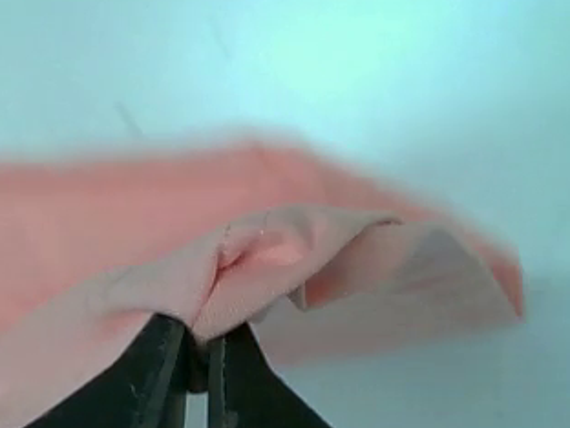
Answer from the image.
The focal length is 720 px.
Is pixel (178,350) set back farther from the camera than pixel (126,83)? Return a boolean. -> False
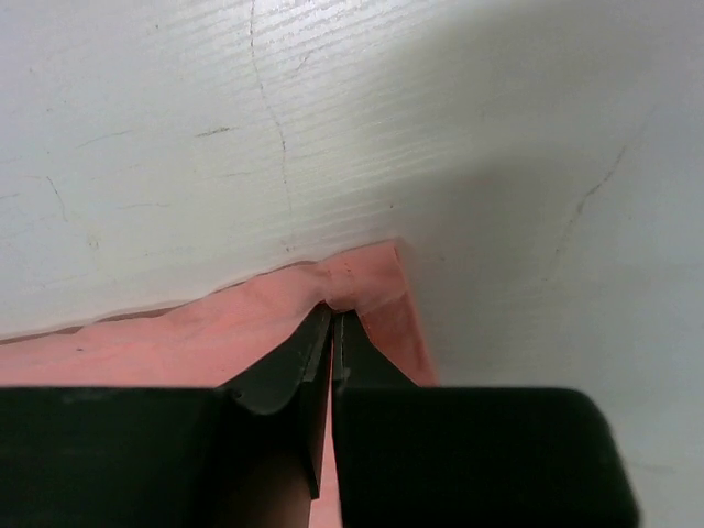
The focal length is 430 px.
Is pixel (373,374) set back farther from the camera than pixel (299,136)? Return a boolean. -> False
